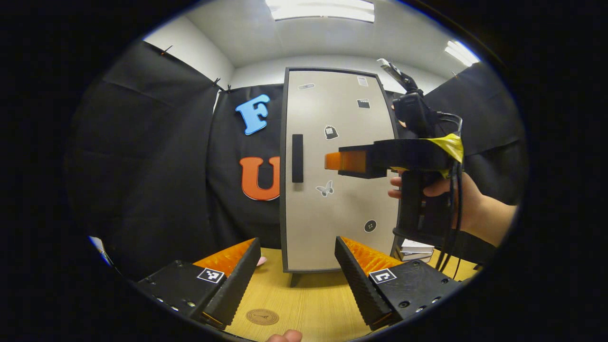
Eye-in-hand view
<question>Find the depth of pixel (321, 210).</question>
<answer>Close to 17.2in.</answer>
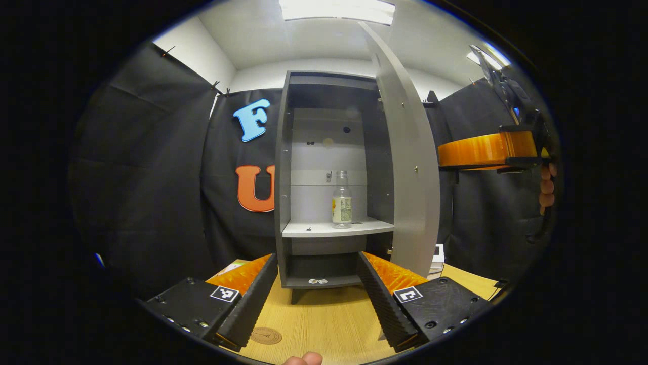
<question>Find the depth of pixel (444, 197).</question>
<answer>Close to 38.0in.</answer>
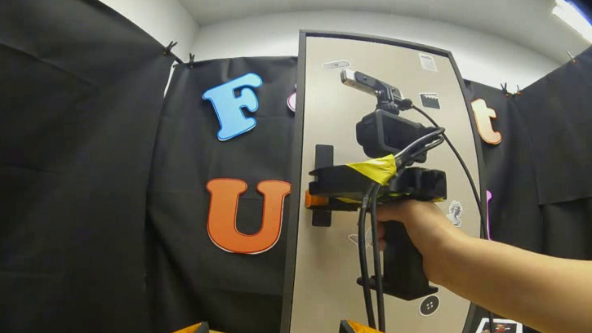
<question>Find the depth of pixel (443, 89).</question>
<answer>Close to 20.8in.</answer>
